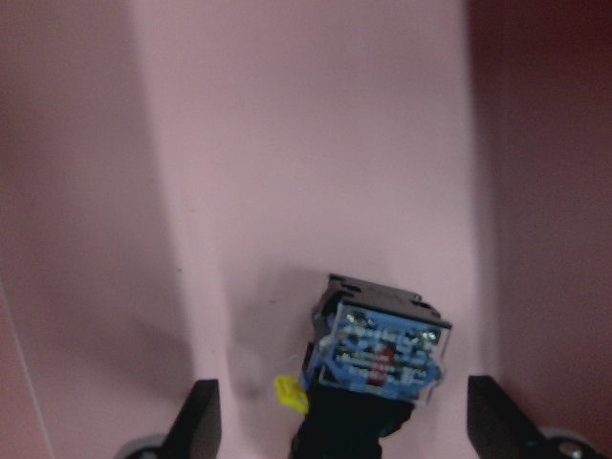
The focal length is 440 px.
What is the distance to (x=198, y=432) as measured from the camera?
114 mm

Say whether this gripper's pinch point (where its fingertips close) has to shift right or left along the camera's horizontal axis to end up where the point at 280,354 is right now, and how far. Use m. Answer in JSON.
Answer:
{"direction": "left", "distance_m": 0.021}

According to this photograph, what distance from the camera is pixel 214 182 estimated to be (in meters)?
0.139

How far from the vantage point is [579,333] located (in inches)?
6.19

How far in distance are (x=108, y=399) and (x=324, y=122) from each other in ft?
0.392

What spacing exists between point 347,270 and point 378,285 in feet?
0.037

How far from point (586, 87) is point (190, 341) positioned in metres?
0.152

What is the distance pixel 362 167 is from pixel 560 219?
0.069m

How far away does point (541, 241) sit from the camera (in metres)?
0.149

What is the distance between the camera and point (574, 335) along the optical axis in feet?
0.516

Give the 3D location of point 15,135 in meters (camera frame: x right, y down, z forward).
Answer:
(-0.088, -0.029, 0.133)

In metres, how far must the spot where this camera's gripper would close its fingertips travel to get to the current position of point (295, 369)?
0.020

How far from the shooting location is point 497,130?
5.51 inches

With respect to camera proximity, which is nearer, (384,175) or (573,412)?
(384,175)

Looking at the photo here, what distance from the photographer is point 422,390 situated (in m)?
0.125

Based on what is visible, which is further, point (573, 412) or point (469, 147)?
point (573, 412)

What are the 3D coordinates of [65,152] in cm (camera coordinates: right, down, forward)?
(-7.4, -2.4, 13.5)

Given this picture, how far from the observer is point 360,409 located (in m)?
0.125

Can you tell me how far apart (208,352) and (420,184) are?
0.297 ft

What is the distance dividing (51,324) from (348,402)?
0.330ft

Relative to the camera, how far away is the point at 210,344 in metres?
0.152

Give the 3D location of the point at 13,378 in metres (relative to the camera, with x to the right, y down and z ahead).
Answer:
(-0.097, 0.049, 0.147)

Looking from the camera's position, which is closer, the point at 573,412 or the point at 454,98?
the point at 454,98

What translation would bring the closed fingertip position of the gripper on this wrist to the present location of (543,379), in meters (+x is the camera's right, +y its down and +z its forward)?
(0.074, -0.004, 0.000)
